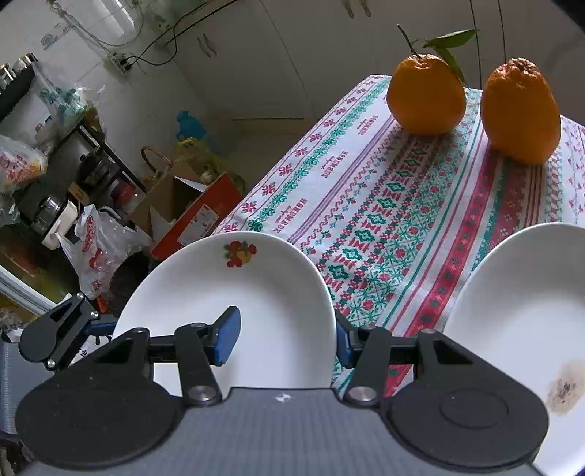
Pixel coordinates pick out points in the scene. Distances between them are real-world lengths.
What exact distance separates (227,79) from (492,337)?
1549 mm

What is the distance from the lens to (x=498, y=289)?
116 mm

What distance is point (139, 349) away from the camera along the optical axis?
0.074 m

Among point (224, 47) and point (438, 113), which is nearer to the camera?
point (438, 113)

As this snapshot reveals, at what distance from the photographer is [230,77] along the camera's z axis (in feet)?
3.993

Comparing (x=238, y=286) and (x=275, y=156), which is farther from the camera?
(x=275, y=156)

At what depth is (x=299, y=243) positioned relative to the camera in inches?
8.48

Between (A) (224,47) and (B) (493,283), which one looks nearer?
(B) (493,283)

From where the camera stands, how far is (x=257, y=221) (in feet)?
0.808

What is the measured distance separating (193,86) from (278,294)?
1.750 metres

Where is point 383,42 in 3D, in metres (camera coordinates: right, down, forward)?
(0.329, -0.689, 0.656)

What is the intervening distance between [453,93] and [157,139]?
5.335ft

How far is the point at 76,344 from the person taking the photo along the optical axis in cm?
16.9

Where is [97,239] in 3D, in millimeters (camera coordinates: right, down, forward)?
(-763, -50, 928)

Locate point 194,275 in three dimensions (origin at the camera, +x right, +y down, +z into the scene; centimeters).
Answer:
(-6.6, 1.8, 19.4)

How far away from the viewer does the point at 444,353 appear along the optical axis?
0.075m

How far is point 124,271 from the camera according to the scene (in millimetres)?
884

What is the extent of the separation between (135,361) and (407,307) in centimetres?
14.9

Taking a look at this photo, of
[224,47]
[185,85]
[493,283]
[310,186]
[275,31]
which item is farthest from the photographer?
[185,85]

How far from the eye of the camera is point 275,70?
3.418 ft

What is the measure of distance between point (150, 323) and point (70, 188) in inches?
50.54

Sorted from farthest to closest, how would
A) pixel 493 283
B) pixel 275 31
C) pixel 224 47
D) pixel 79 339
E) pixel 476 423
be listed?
1. pixel 224 47
2. pixel 275 31
3. pixel 79 339
4. pixel 493 283
5. pixel 476 423

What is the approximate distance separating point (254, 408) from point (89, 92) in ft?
4.012
